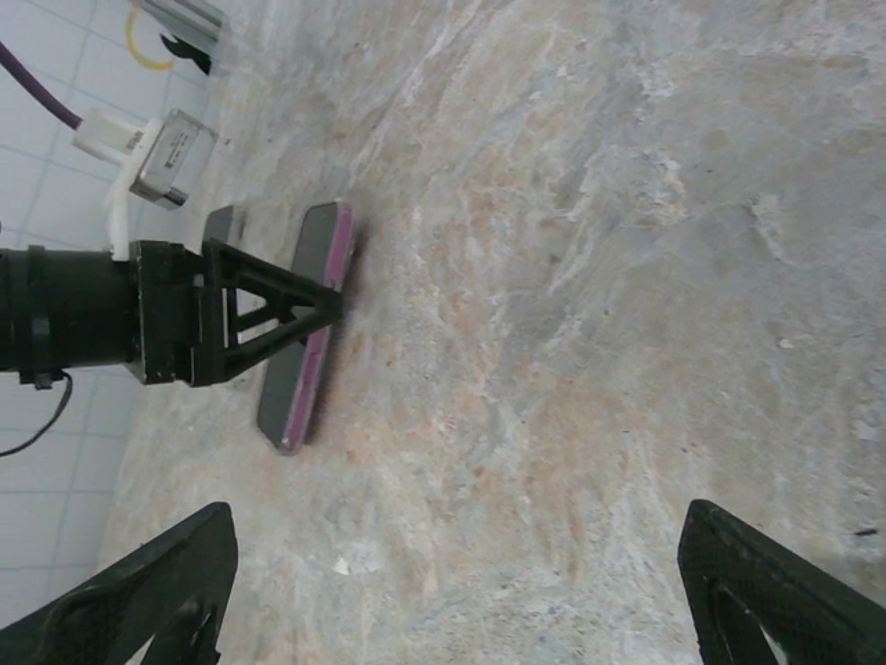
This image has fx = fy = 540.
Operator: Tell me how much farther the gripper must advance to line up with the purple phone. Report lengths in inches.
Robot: 9.5
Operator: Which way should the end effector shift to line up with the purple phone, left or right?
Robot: left
